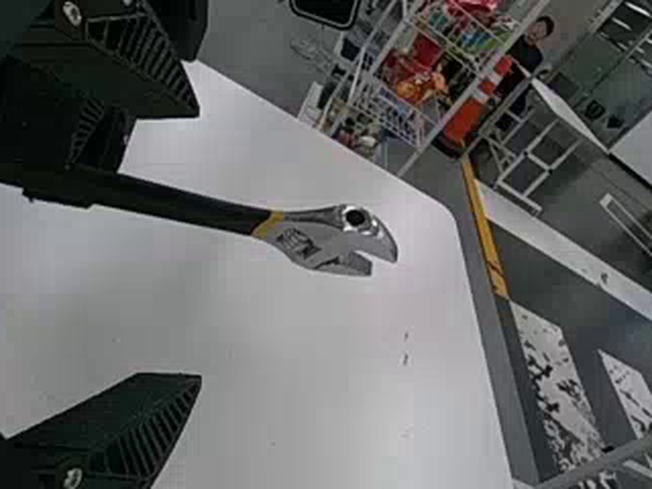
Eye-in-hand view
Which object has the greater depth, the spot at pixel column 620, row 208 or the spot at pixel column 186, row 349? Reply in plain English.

In terms of distance to the camera, between the spot at pixel column 620, row 208 and the spot at pixel column 186, row 349 the larger belongs to the spot at pixel column 620, row 208.

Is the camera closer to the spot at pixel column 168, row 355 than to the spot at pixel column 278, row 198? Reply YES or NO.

YES

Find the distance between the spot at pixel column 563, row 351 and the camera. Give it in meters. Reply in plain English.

The distance between the camera and the spot at pixel column 563, row 351 comes out to 2.26m.

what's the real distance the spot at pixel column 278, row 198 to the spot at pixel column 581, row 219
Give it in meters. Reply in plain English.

The 3D distance between the spot at pixel column 278, row 198 and the spot at pixel column 581, row 219 comes to 4.56m.

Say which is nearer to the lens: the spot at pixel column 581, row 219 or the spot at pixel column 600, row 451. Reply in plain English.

Checking the spot at pixel column 581, row 219 against the spot at pixel column 600, row 451, the one with less depth is the spot at pixel column 600, row 451.

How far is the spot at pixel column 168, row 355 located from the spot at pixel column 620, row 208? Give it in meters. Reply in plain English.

The spot at pixel column 168, row 355 and the spot at pixel column 620, row 208 sit about 6.57m from each other.

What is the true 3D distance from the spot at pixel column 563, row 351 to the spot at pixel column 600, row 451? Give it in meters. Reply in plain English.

The 3D distance between the spot at pixel column 563, row 351 and the spot at pixel column 600, row 451 comes to 0.54m.

